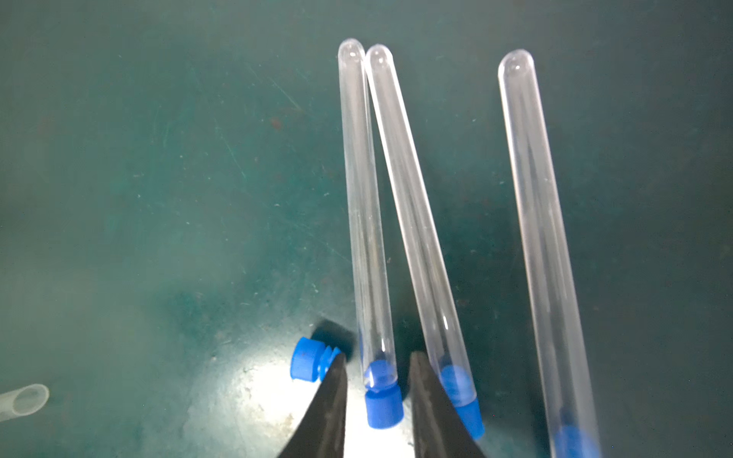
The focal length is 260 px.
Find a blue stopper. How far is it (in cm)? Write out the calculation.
Pixel: (385, 414)
Opposite edges: (365, 396), (401, 392)
Apparent span = √((401 - 365)² + (396 - 392)²) = 36 px
Actual span ≈ 1.5 cm
Distance = focal length · actual span / apparent span = 260 · 1.5 / 36 = 10.8 cm
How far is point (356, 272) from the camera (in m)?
0.122
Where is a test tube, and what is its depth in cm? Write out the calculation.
Pixel: (436, 307)
Opposite edges: (404, 247), (437, 239)
Apparent span = √((437 - 404)² + (247 - 239)²) = 34 px
Actual span ≈ 1.5 cm
Distance = focal length · actual span / apparent span = 260 · 1.5 / 34 = 11.5 cm
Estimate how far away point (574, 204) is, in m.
0.104
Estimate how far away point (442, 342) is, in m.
0.108
